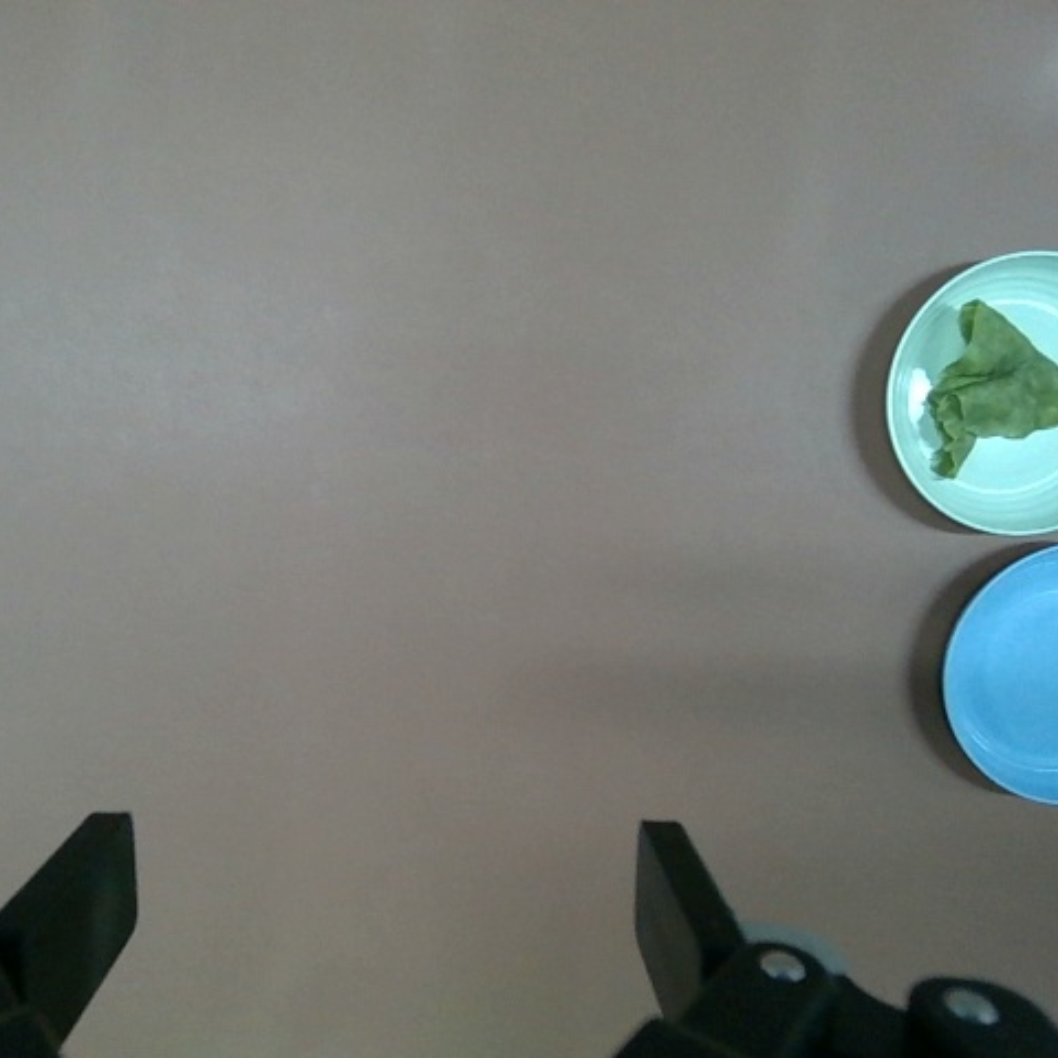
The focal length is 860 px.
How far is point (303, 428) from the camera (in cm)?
62.8
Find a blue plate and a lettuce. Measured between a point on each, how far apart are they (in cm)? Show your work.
Blue plate: pixel (1052, 673), depth ≈ 63.5 cm
Lettuce: pixel (990, 391), depth ≈ 59.8 cm
Difference across the image ≈ 21.7 cm
Depth difference = 63.5 − 59.8 = 3.7 cm
Straight-line distance = √(difference across the image² + depth difference²) = √(21.7² + 3.7²) = 22.0 cm
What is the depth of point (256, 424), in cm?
62.8
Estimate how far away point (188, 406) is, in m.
0.627
